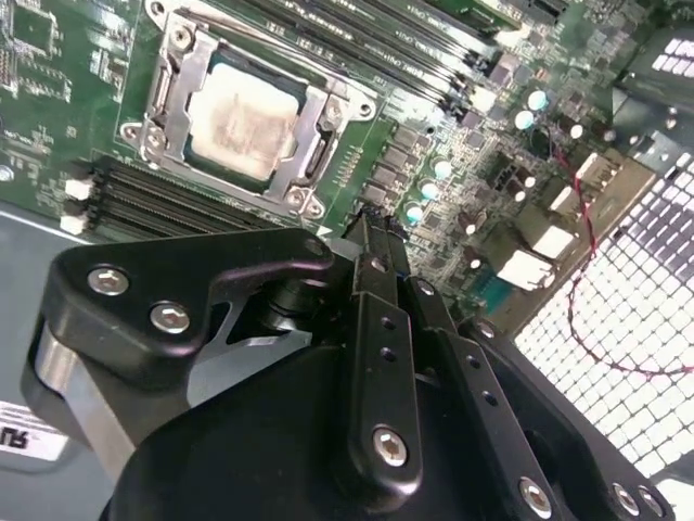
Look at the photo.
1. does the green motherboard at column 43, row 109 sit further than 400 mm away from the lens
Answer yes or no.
no
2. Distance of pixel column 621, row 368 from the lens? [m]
Around 0.161 m.
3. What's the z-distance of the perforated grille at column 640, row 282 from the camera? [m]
The camera is 0.167 m from the perforated grille at column 640, row 282.
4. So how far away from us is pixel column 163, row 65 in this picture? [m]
0.178 m.
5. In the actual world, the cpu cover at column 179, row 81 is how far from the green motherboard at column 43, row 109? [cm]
Around 6.7 cm.
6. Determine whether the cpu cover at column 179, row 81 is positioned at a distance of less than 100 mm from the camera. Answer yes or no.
no
